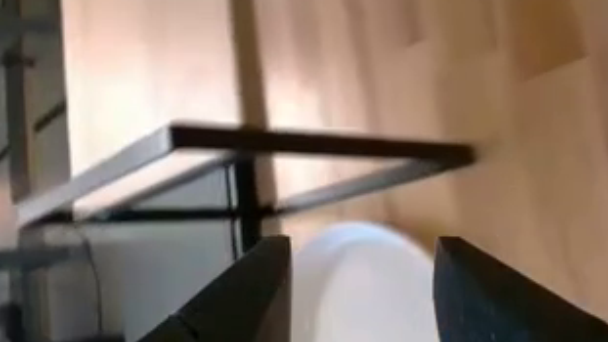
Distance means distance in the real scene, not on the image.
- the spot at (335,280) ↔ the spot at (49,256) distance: 299 centimeters
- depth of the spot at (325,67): 44 centimeters
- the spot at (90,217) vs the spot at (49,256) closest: the spot at (90,217)
